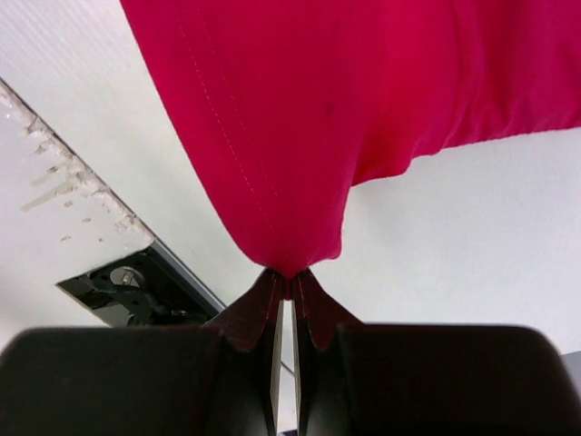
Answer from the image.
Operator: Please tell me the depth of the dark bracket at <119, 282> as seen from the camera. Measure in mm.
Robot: 316 millimetres.
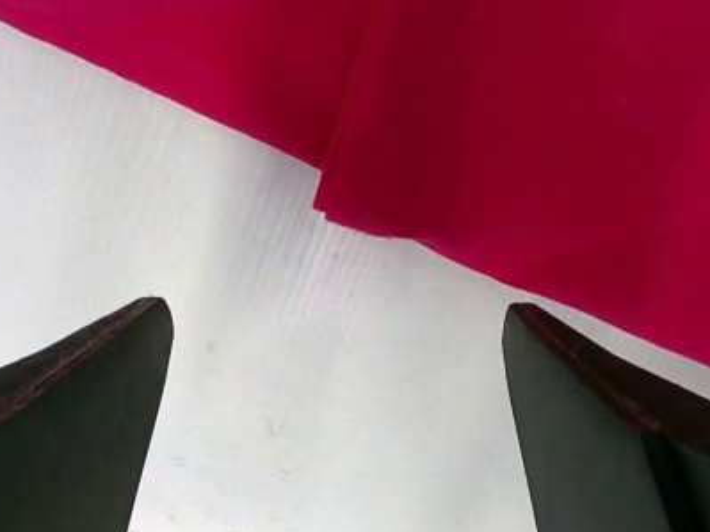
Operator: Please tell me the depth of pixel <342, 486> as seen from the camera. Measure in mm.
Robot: 275 millimetres.
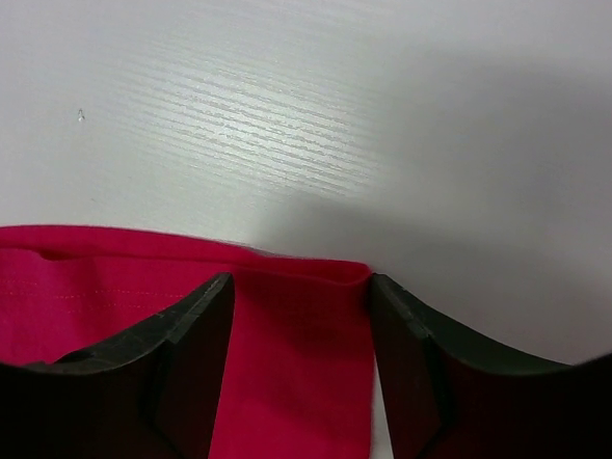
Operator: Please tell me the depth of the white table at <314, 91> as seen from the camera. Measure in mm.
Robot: 142 millimetres.
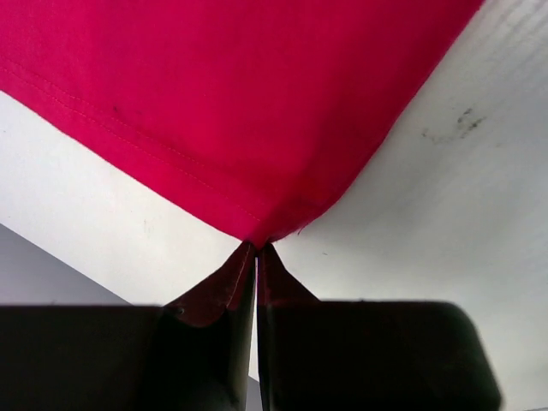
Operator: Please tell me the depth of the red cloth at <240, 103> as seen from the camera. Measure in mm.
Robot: 119 millimetres.
